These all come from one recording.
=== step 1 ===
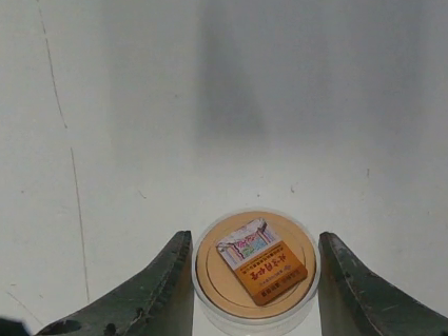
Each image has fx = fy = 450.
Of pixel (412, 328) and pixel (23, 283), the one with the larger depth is pixel (23, 283).
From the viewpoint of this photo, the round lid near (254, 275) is 12.7 cm away.
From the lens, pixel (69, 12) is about 19.8 cm away.
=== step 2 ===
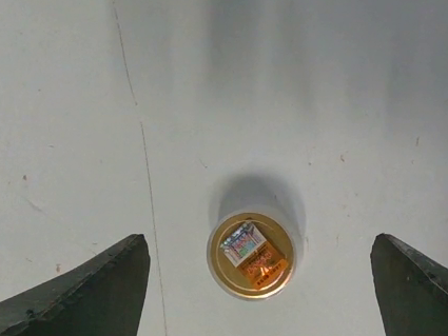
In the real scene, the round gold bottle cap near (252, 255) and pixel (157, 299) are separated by 6.0 cm, point to point.
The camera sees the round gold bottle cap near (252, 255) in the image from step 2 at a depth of 18.7 cm.
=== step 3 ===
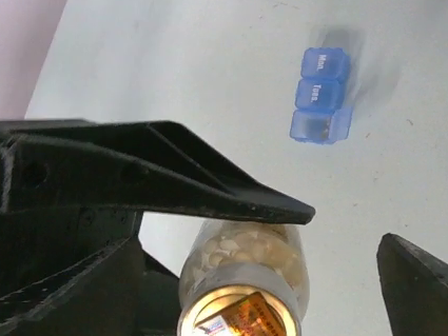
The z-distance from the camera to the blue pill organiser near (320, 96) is 40.3 cm.
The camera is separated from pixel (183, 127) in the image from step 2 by 21.1 cm.
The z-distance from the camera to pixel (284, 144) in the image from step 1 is 18.3 cm.
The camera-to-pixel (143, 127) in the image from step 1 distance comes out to 19.2 cm.
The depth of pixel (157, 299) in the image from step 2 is 21.8 cm.
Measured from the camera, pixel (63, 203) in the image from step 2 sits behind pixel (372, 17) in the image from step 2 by 5.1 cm.
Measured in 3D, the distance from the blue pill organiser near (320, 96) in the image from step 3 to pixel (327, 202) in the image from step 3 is 9.6 cm.
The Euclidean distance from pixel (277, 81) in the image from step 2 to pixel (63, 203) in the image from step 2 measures 12.3 cm.
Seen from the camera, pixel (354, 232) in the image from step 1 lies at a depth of 17.7 cm.
